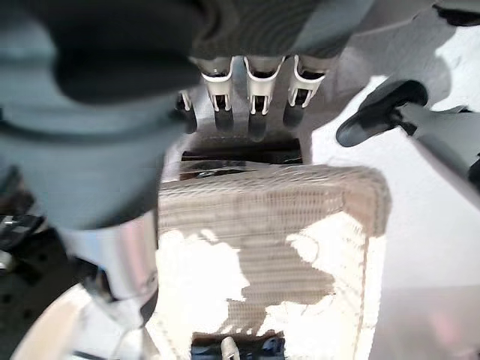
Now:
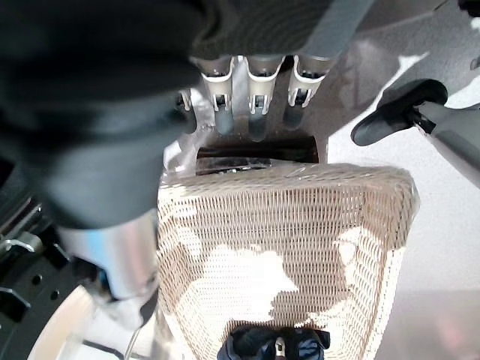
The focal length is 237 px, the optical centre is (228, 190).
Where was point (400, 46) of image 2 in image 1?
[381, 47]
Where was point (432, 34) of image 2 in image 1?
[412, 35]
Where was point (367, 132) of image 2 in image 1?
[351, 133]
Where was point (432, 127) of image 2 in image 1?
[413, 130]
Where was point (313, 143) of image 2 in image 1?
[298, 145]
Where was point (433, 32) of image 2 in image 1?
[412, 33]
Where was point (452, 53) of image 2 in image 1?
[432, 54]
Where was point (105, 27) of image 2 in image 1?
on the gripper
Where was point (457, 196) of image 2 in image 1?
[441, 195]
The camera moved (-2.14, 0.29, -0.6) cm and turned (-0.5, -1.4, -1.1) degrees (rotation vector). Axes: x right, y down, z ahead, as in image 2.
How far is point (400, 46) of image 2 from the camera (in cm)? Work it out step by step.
Match in image 1: (381, 47)
Lens distortion: small
Without the rotation = (381, 47) rotated by (0.5, 1.4, 1.1) degrees = (393, 45)
Parallax in x = 393 − 400 = -7 px, too small to triangulate
Depth ≈ 51.1 cm
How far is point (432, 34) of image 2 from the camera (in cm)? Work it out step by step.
Match in image 1: (412, 35)
Lens distortion: small
Without the rotation = (412, 35) rotated by (0.5, 1.4, 1.1) degrees = (426, 33)
Parallax in x = 426 − 432 = -6 px, too small to triangulate
Depth ≈ 49.5 cm
